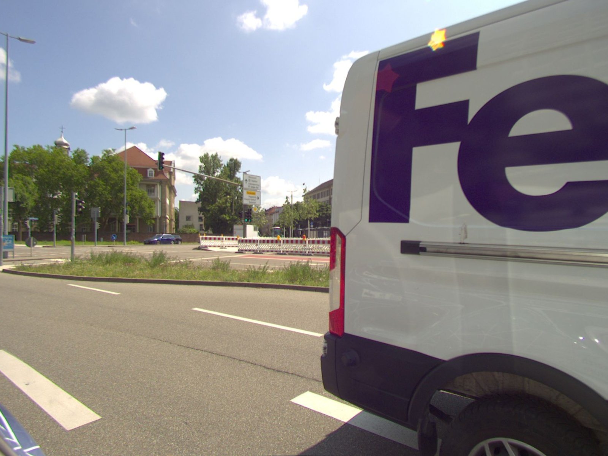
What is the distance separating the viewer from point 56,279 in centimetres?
1202

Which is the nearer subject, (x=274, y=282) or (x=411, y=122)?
(x=411, y=122)

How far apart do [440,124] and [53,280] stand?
13313 millimetres

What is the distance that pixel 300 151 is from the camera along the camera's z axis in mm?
2329

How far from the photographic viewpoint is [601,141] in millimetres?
1419

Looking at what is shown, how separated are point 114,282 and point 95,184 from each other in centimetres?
7101

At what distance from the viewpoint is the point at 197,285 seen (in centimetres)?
1023

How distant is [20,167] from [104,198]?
15.5 metres

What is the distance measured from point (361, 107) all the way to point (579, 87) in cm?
98

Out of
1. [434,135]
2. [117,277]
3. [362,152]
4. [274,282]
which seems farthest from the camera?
[117,277]

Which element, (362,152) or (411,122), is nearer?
(411,122)

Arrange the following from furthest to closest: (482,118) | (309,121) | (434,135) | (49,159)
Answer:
(49,159), (309,121), (434,135), (482,118)

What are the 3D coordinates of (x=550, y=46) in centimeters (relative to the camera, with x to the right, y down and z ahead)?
(101, -72, 156)

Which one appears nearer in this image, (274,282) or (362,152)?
(362,152)

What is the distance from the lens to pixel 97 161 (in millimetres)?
78047

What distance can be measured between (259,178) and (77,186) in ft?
192

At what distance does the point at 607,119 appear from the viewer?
1.43 metres

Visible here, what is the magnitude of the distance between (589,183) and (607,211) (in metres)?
0.12

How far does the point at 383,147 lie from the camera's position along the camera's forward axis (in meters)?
2.03

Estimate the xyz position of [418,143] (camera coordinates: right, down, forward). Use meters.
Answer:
(0.57, -0.41, 1.89)

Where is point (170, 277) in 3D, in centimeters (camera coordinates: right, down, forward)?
(-394, 141, 1113)

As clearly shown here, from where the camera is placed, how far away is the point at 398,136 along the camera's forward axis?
1.98 metres

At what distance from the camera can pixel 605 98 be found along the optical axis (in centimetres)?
143
